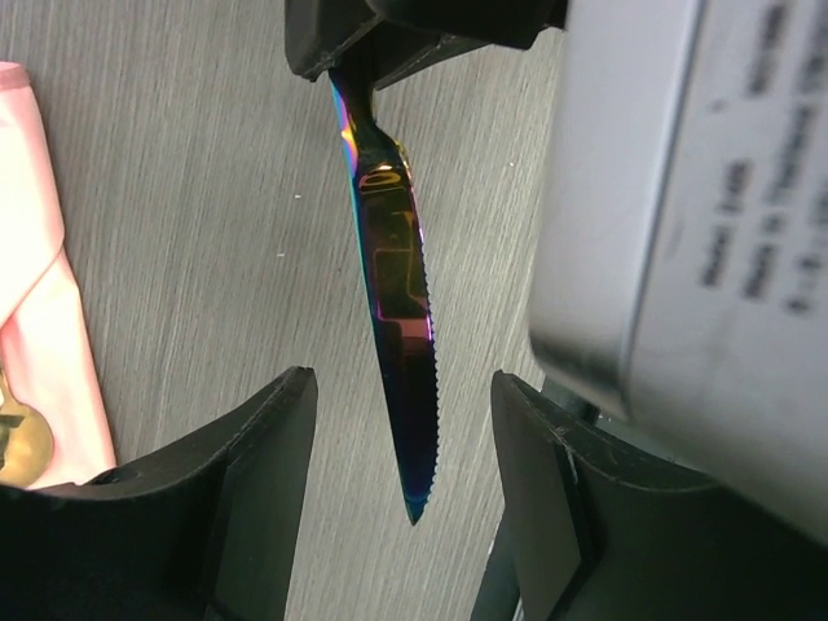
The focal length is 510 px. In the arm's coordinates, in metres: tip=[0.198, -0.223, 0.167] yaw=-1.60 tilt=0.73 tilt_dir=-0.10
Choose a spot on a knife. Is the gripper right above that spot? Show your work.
Knife: pixel (395, 285)
Where the gripper would land: (403, 372)
Offset right in the image ≈ -0.003 m
Offset up in the image ≈ 0.026 m
Image right, in the arm's axes = (cos(yaw), sin(yaw)) = (cos(-1.60), sin(-1.60)) = (-0.029, -1.000)
Image up, in the arm's axes = (-sin(yaw), cos(yaw)) = (1.000, -0.029)
Move = offset right × image right + offset up × image up = -0.003 × (-0.029, -1.000) + 0.026 × (1.000, -0.029) = (0.026, 0.002) m
New position = tip + move = (0.198, -0.223) + (0.026, 0.002) = (0.224, -0.221) m
Distance to move = √(0.026² + 0.002²) = 0.026 m
Lined up (within 0.02 m)? 0.026 ≥ 0.02, so no
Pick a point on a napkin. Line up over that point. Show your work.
Napkin: pixel (45, 348)
Where the gripper would land: (403, 372)
Offset right in the image ≈ -0.191 m
Offset up in the image ≈ -0.020 m (measured parallel to the ground, though from here the point appears above the landing spot)
Image right, in the arm's axes = (cos(yaw), sin(yaw)) = (cos(-1.60), sin(-1.60)) = (-0.029, -1.000)
Image up, in the arm's axes = (-sin(yaw), cos(yaw)) = (1.000, -0.029)
Move = offset right × image right + offset up × image up = -0.191 × (-0.029, -1.000) + (-0.020) × (1.000, -0.029) = (-0.014, 0.192) m
New position = tip + move = (0.198, -0.223) + (-0.014, 0.192) = (0.184, -0.031) m
Distance to move = √((-0.014)² + 0.192²) = 0.193 m
Lined up before the move (within 0.02 m)? 0.193 ≥ 0.02, so no
